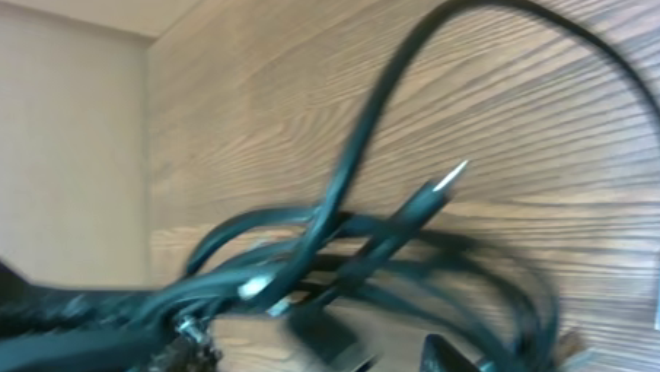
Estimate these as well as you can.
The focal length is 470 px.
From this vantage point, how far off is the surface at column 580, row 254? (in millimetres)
around 328 millimeters
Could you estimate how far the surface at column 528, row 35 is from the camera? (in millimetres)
around 359 millimeters
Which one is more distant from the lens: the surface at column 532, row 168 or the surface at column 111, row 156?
the surface at column 111, row 156
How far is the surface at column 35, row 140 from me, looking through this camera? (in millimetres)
around 823 millimeters
